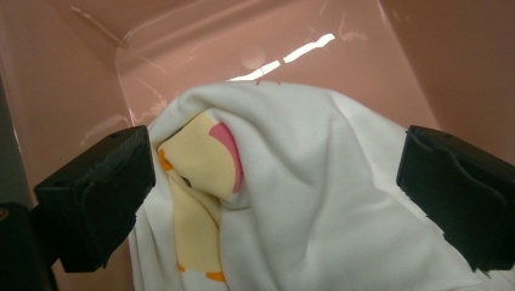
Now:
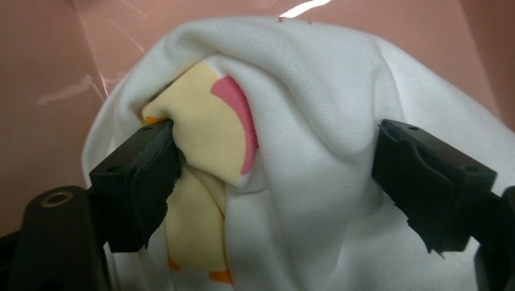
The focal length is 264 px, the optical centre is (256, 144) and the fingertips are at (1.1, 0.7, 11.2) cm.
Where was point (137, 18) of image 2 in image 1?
[161, 75]
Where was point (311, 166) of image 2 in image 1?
[281, 186]
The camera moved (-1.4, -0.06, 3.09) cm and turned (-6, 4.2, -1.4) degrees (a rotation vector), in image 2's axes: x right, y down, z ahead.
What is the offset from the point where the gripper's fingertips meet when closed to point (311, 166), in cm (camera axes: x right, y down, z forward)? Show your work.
Match in image 1: (281, 186)
Lens distortion: small
With the camera's turn undone = (281, 186) rotated by (6, -4.2, 1.4) degrees = (261, 158)
Disparity in x = 261 - 311 = -50 px
Pixels from centre = 261 - 256 = 5 px
Depth = (focal length · move right - pixels from centre · move ahead) / disparity = (264 · (-1.4) - 5 · 3.09) / (-50) = (-369.6 - 15.45) / (-50) = -385.05 / (-50) = 7.7 cm
Right of the camera = (x - centre x) · depth / focal length = (311 - 256) · 7.7 / 264 = 1.6 cm
Down from the camera = (y - centre y) · depth / focal length = (166 - 144) · 7.7 / 264 = 0.6 cm
Offset = (right, down, depth) - fingertips = (1.6, 0.6, 7.7) - (1.1, 0.7, 11.2) = (0.5, -0.1, -3.5) cm
Between the fingers? maybe
